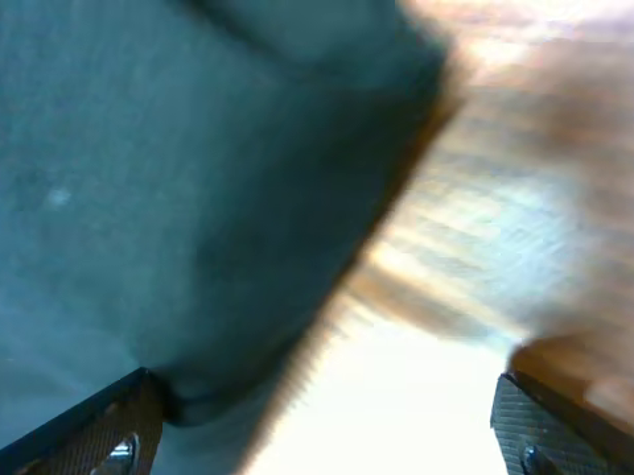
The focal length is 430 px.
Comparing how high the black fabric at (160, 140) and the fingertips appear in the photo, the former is higher.
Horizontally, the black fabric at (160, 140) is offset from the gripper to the left.
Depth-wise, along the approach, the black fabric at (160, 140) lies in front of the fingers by 0.046 metres.
